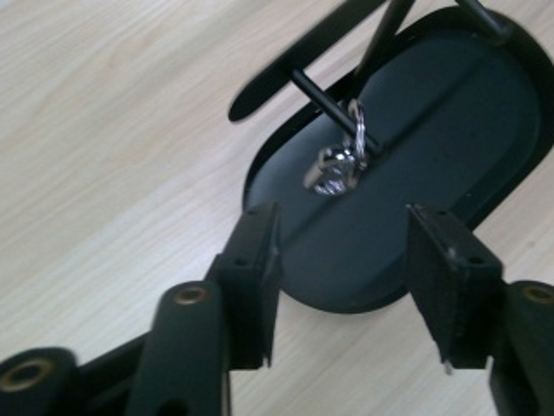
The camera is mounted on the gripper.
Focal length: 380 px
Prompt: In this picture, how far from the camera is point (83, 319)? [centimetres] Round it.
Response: 28

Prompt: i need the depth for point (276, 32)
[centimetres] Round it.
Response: 32

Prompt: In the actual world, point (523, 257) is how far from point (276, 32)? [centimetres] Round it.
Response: 28

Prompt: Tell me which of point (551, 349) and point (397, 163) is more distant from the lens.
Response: point (397, 163)

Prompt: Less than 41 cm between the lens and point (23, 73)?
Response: yes

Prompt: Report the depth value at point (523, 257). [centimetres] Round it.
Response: 29

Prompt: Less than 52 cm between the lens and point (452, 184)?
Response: yes

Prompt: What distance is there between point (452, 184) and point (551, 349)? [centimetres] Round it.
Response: 27

